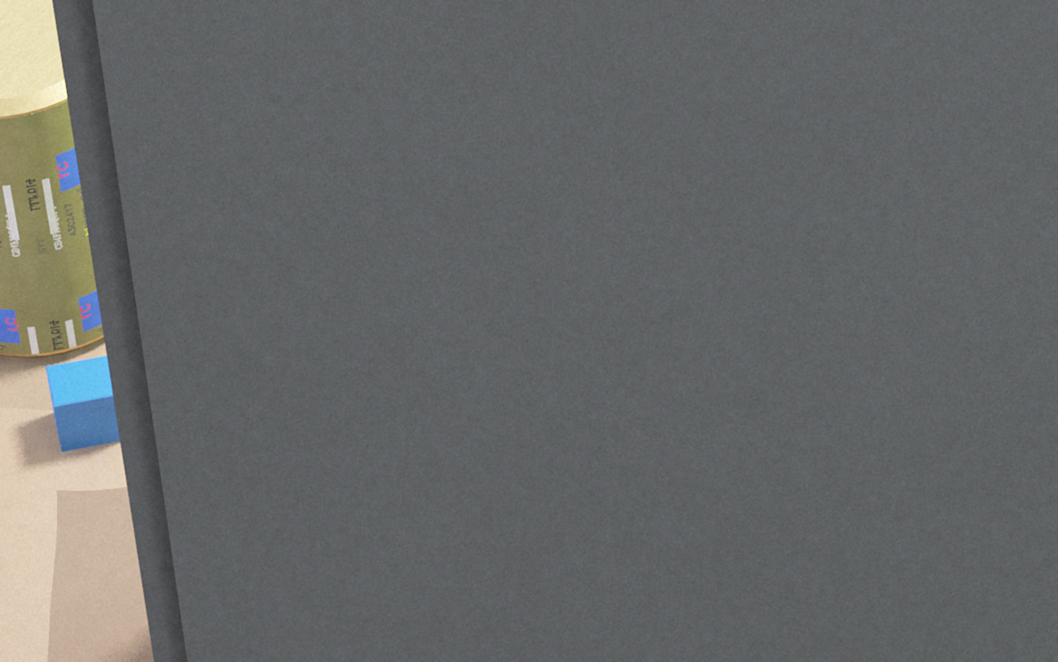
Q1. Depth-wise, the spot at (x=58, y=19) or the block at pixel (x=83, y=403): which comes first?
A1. the spot at (x=58, y=19)

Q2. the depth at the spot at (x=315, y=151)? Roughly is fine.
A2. 395 millimetres

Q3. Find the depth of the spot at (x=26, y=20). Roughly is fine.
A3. 999 millimetres

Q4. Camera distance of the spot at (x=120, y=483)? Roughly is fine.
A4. 987 millimetres

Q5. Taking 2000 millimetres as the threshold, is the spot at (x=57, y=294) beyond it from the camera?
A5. no

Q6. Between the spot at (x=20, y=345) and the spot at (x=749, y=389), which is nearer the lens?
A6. the spot at (x=749, y=389)

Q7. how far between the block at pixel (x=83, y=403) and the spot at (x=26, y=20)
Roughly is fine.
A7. 129 millimetres

